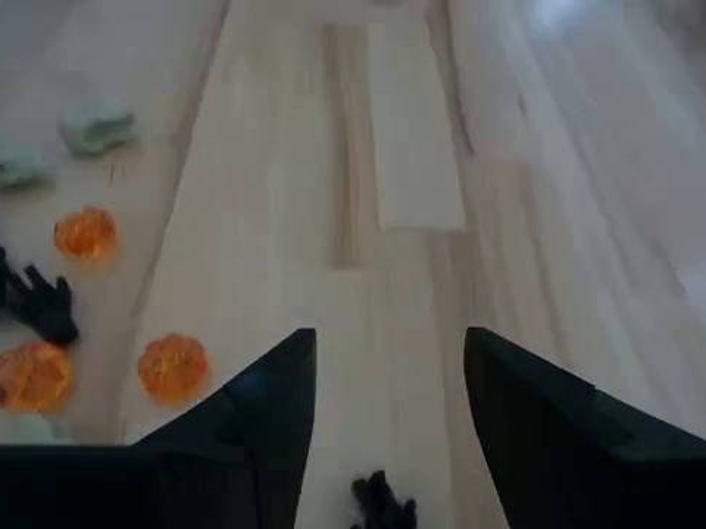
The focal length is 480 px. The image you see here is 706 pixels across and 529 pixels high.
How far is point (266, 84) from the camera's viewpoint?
26.8cm

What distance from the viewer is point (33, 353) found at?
16.0cm

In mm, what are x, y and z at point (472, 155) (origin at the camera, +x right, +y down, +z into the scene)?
(62, -57, 254)

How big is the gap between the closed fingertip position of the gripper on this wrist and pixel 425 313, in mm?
87

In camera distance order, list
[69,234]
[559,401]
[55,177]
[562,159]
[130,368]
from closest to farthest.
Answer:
[559,401], [130,368], [69,234], [55,177], [562,159]

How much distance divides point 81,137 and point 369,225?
0.450 feet

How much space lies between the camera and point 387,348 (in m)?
0.183

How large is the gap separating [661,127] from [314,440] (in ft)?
0.896

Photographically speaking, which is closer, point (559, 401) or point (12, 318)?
point (559, 401)

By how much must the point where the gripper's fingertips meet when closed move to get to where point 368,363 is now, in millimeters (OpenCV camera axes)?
(-2, 17, 69)

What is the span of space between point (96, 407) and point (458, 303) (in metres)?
0.138

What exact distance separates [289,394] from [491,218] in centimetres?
17.4

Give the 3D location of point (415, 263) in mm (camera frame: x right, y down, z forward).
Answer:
(27, 0, 208)

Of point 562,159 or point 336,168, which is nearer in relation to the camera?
point 336,168

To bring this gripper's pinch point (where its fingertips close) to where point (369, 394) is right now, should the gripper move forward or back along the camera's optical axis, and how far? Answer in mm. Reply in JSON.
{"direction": "forward", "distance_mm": 62}

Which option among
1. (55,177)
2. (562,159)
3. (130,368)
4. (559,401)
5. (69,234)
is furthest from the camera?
(562,159)

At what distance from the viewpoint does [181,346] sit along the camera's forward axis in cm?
17.1

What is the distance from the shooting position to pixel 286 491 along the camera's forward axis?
0.079 meters

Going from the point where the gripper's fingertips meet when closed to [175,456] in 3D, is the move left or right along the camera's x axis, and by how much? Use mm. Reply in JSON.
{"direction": "left", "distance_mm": 22}

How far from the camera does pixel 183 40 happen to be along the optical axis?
28.4 centimetres

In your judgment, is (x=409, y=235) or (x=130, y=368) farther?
(x=409, y=235)

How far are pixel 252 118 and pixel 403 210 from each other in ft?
0.312

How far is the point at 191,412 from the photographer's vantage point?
0.068 meters

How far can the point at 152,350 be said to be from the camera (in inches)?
6.65

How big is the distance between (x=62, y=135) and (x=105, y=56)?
77 mm

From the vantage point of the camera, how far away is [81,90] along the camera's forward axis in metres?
0.247

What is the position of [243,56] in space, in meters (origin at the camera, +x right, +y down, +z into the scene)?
(-0.064, -0.122, 0.281)
